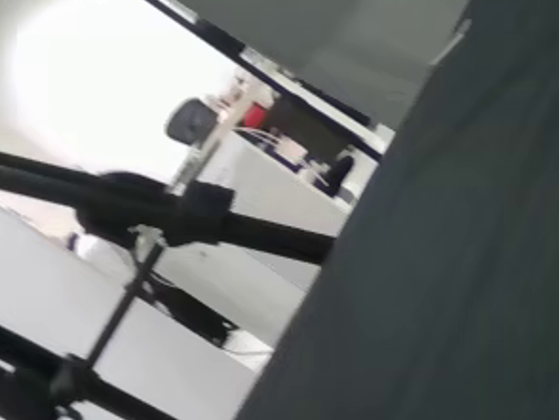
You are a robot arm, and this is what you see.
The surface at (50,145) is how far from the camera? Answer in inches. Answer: 282.6 inches
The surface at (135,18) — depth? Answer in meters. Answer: 7.333 meters
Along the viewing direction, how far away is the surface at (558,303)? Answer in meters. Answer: 0.294 meters
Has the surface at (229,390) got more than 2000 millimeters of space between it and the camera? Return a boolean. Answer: True
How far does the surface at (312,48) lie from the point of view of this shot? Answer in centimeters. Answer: 192.8 centimeters
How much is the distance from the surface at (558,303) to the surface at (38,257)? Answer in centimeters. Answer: 255.3 centimeters
